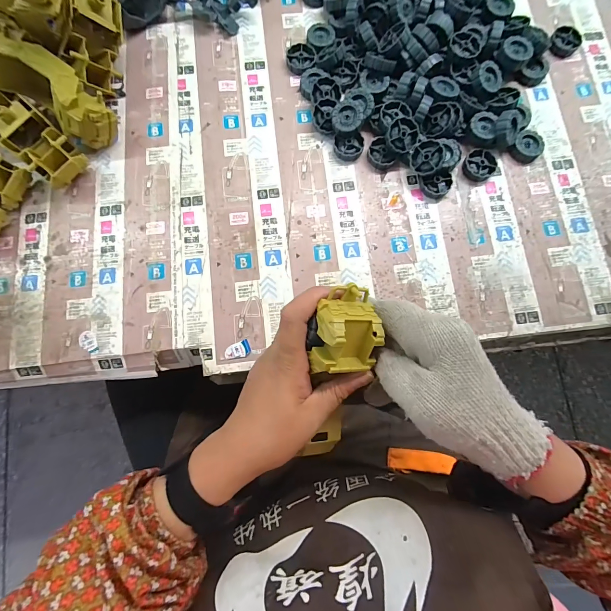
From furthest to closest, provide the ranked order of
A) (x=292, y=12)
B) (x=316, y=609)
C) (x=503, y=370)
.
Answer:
(x=503, y=370), (x=292, y=12), (x=316, y=609)

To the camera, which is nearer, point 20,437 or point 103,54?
point 103,54

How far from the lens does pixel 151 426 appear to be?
465 mm

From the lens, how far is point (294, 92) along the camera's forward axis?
427mm

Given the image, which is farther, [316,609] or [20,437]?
[20,437]

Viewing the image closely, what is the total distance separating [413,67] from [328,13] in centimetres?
15.2

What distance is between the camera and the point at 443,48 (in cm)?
40.8

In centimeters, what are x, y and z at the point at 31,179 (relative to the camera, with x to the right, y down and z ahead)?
(-34.1, -15.7, 39.6)

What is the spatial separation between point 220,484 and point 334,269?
24.9 cm

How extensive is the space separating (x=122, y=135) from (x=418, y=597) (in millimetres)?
554

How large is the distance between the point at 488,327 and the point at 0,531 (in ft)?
5.02

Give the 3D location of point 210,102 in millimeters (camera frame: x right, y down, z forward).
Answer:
(-125, -268, 421)

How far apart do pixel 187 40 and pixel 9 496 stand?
139.4 cm

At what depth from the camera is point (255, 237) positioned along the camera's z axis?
389mm

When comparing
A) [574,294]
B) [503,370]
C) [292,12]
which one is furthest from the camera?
[503,370]

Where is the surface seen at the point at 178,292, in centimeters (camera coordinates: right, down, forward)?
(-15.0, -1.6, 37.6)

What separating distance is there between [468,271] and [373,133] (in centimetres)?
21.4

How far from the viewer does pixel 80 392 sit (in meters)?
1.06

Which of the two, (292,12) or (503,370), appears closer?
(292,12)

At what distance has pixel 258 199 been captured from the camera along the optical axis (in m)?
0.40

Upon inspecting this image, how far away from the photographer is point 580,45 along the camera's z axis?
43.9 centimetres

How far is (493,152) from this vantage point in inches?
16.34

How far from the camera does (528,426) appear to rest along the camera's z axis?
0.721ft
